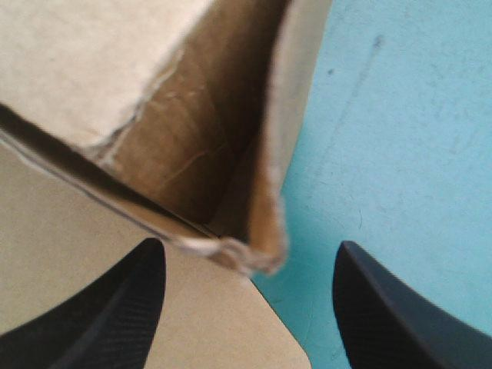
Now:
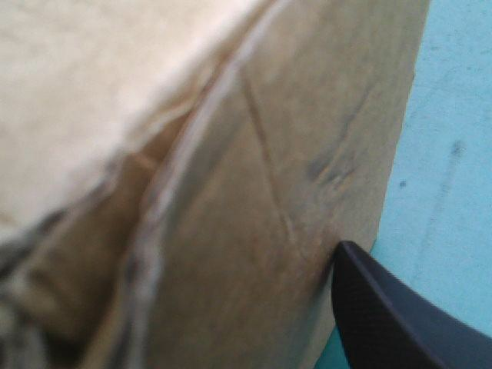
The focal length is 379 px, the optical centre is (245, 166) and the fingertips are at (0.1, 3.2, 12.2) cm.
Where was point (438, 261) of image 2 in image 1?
[348, 135]
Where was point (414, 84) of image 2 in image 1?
out of view
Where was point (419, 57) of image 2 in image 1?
out of view
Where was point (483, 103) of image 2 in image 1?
[406, 1]
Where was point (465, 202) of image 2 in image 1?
[376, 89]
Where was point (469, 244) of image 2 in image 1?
[373, 123]
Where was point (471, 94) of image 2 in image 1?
out of view
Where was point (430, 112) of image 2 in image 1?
[362, 6]
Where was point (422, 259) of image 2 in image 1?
[336, 133]
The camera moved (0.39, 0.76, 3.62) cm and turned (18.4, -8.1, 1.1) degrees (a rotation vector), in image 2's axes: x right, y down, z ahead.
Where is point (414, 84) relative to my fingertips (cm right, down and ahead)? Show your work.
In image 1: out of view, so can't triangulate
Depth: about 24.4 cm
Right of the camera = (x - centre x) * depth / focal length = (414 - 245) * 24.4 / 379 = 10.9 cm
Down from the camera = (y - centre y) * depth / focal length = (84 - 166) * 24.4 / 379 = -5.3 cm
From the fingertips = (right, down, depth) - fingertips = (10.9, -5.3, 24.4) - (0.1, 3.2, 12.2) = (10.8, -8.5, 12.2) cm
Would the fingertips close on that exact spot? no
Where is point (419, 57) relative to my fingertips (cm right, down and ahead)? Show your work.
In image 1: out of view, so can't triangulate
Depth: about 25.1 cm
Right of the camera = (x - centre x) * depth / focal length = (419 - 245) * 25.1 / 379 = 11.5 cm
Down from the camera = (y - centre y) * depth / focal length = (57 - 166) * 25.1 / 379 = -7.2 cm
From the fingertips = (right, down, depth) - fingertips = (11.5, -7.2, 25.1) - (0.1, 3.2, 12.2) = (11.4, -10.4, 12.9) cm
Would the fingertips close on that exact spot? no
